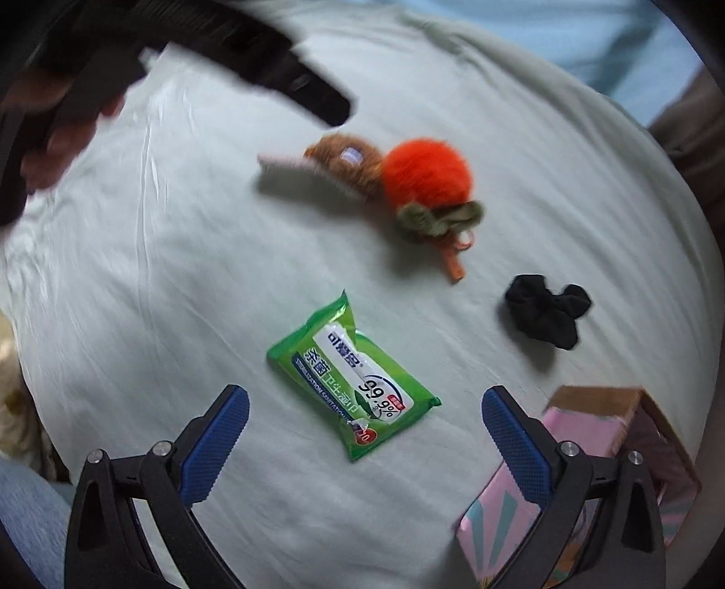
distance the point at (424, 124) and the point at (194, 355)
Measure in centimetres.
roughly 31.7 cm

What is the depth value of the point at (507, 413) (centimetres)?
It's roughly 8.6 cm from the lens.

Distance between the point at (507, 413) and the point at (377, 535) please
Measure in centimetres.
Just about 17.8 cm.

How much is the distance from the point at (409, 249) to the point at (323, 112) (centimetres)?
About 14.0 cm apart.

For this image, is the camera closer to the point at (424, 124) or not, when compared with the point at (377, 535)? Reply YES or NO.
NO

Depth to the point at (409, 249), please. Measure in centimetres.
21.7 cm, roughly.

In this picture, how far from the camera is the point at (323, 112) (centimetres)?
Approximately 9.2 cm.

